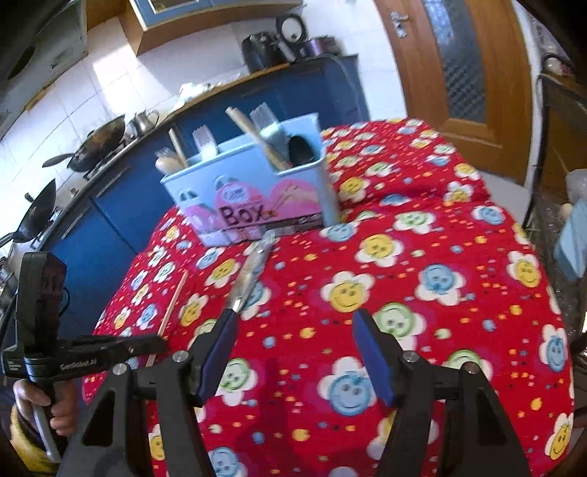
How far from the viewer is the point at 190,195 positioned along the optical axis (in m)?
0.233

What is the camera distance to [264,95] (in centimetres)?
78.3

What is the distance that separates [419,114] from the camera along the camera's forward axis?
104.5 cm

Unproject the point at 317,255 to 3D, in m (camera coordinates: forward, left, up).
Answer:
(0.206, -0.022, 0.000)

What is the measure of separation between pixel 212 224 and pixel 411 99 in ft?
4.730

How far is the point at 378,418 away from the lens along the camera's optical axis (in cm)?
9.8

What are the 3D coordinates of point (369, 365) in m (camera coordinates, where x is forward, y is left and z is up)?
(0.087, -0.033, -0.049)

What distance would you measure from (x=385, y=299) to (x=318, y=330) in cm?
5.4

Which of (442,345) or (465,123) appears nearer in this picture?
(442,345)

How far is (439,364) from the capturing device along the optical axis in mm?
106

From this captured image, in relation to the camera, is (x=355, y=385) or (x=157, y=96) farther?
(x=157, y=96)

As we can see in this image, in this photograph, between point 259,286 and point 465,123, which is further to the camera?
point 465,123

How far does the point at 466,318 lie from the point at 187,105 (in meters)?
0.871

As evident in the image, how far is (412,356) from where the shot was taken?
72 millimetres

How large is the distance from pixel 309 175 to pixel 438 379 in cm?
18.6

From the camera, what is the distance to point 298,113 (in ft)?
3.086

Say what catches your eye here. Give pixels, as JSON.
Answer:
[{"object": "wooden door", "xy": [466, 73]}]

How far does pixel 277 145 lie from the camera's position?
0.233m
